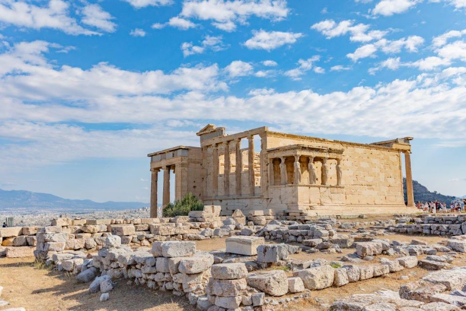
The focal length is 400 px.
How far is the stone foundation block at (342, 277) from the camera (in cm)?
738.3
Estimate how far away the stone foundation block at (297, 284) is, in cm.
668.0
